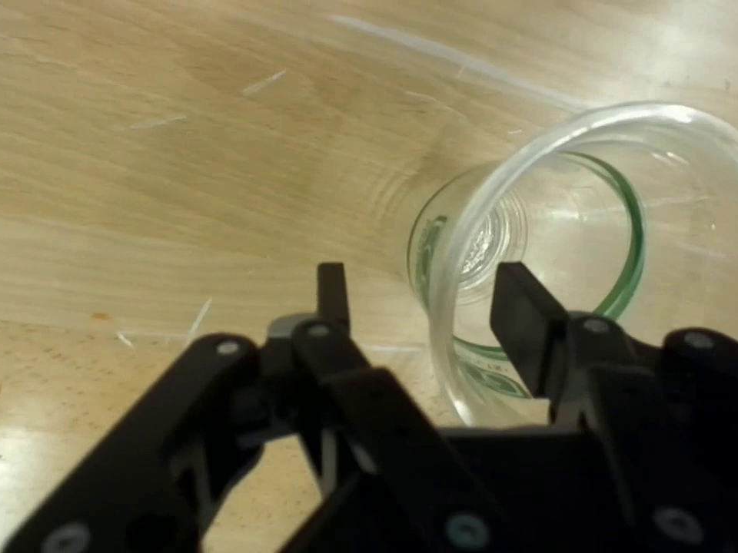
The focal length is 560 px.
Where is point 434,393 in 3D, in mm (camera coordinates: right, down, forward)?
(30, 55, 264)

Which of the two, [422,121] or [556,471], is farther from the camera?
[422,121]

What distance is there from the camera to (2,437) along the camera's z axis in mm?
222

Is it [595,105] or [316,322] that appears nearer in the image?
[316,322]

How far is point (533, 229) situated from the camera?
25.5 cm

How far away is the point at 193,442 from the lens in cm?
9.8

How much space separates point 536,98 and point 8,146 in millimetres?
206

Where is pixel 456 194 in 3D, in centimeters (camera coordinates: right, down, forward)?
(3.7, -3.5, 24.0)

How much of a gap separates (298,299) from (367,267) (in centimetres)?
3.2

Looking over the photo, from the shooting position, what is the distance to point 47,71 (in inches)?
7.59

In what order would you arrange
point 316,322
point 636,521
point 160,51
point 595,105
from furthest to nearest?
point 595,105 → point 160,51 → point 316,322 → point 636,521

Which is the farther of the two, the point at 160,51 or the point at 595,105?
the point at 595,105

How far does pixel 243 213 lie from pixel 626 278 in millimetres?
185

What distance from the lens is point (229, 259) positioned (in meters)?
0.225

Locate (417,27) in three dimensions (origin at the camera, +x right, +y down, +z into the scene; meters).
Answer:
(0.019, -0.097, 0.219)

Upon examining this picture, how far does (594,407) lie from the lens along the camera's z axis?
0.314ft

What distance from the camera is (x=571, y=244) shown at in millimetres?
264

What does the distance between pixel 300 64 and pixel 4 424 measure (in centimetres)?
18.6

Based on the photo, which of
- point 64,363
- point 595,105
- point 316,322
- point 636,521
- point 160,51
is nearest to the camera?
point 636,521

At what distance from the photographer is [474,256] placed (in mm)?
249

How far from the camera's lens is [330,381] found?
0.334 feet

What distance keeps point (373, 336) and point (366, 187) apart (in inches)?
2.60

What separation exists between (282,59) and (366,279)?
0.310 ft
